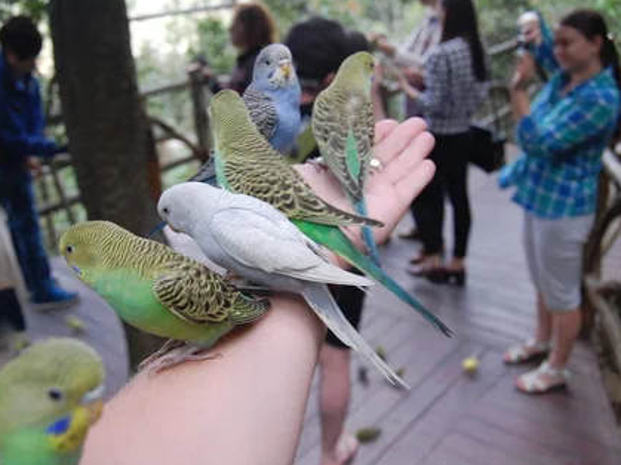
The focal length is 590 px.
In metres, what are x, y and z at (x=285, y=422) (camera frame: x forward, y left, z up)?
(1.27, 0.06, -0.41)

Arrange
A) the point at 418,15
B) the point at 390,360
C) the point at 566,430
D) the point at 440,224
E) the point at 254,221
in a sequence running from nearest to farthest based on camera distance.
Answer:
the point at 254,221 < the point at 566,430 < the point at 390,360 < the point at 440,224 < the point at 418,15

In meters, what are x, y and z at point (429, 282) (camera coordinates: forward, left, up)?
(5.03, -0.99, -0.42)

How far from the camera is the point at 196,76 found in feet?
19.5

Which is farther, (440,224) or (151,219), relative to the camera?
(440,224)

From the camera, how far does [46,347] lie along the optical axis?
824mm

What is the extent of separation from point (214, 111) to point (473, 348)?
2.93 m

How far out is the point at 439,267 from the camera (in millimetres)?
4976

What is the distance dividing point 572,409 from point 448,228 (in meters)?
2.75

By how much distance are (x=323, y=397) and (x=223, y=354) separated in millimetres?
1564

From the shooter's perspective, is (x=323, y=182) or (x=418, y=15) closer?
(x=323, y=182)

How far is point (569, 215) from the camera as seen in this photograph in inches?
126

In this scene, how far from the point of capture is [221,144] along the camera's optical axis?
1762 mm

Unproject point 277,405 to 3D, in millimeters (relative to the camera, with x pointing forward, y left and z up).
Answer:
(1285, 72, -381)

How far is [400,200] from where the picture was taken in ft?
6.98

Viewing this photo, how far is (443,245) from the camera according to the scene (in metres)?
5.26

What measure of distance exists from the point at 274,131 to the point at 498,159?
2.58 metres

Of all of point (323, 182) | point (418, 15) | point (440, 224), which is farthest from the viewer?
point (418, 15)

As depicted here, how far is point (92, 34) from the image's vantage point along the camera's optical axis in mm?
2398

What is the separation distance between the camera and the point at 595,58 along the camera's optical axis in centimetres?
302

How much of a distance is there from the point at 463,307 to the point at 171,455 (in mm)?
3827

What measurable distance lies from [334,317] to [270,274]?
0.20 metres
